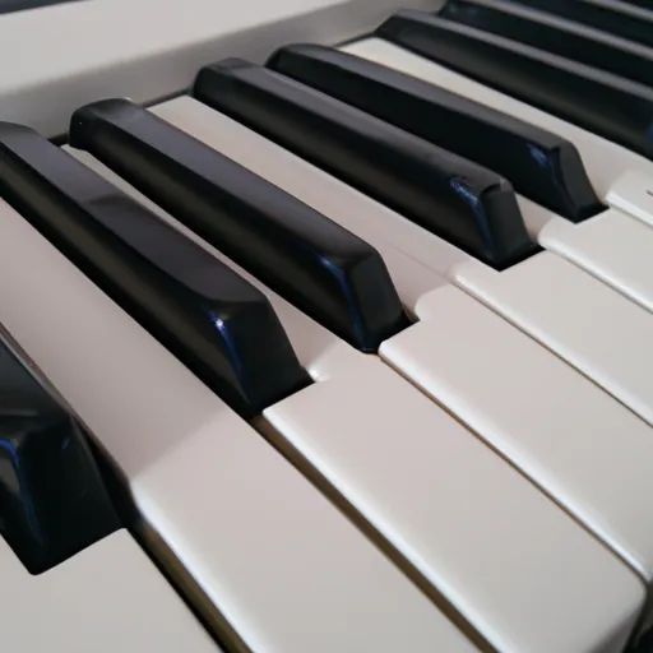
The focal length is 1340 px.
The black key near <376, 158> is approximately 1.3 centimetres in width.
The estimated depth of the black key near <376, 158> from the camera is 25.0 centimetres.
